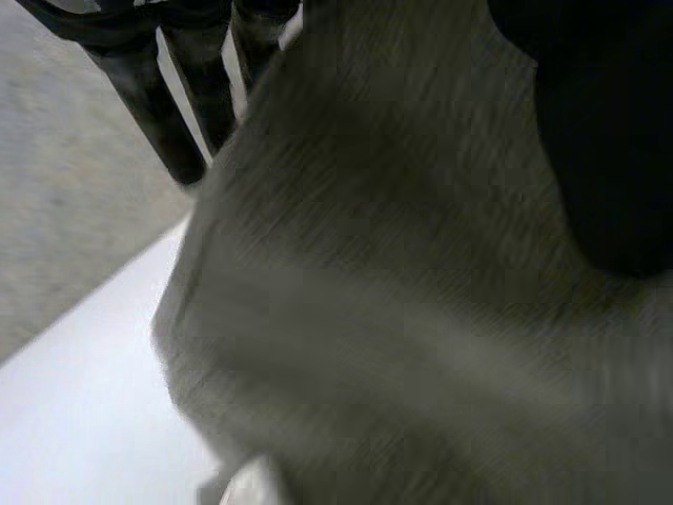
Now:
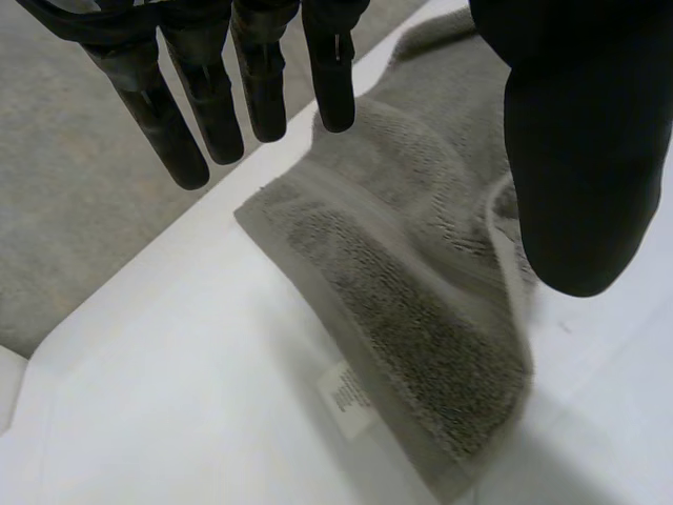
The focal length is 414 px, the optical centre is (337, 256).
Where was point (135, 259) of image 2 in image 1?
[1, 369]
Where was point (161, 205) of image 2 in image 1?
[45, 296]
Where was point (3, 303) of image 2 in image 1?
out of view
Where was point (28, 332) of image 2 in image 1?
out of view
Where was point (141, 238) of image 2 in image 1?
[14, 339]
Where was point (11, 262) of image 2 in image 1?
out of view
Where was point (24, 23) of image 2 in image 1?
out of view
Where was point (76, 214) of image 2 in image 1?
out of view
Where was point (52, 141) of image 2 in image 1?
out of view
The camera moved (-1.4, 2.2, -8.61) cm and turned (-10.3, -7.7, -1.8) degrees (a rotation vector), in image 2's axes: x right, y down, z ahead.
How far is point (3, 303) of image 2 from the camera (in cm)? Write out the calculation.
Match in image 1: out of view, so can't triangulate
Depth ≈ 54.7 cm
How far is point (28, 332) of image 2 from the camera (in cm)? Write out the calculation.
Match in image 1: out of view, so can't triangulate
Depth ≈ 57.3 cm
